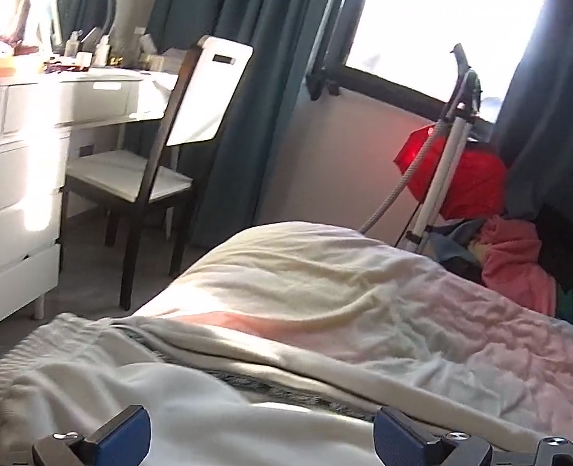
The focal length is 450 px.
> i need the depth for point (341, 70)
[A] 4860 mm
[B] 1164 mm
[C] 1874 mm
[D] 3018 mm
C
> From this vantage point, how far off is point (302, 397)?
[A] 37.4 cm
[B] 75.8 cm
A
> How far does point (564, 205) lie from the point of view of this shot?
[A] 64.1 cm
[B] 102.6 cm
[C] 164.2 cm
C
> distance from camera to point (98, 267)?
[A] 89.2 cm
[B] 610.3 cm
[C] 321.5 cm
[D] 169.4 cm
D
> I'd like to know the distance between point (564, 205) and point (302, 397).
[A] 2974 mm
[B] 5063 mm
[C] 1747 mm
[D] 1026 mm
C
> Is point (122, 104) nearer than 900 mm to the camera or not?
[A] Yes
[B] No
B
